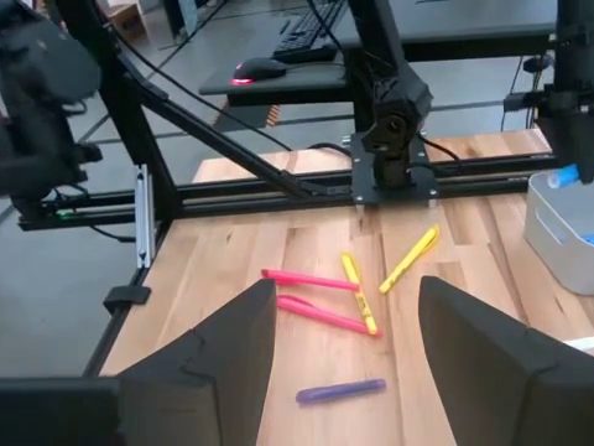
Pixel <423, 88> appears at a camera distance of 21 in.
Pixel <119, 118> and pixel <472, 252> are 20 in apart.
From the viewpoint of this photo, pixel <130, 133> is 23 in away.
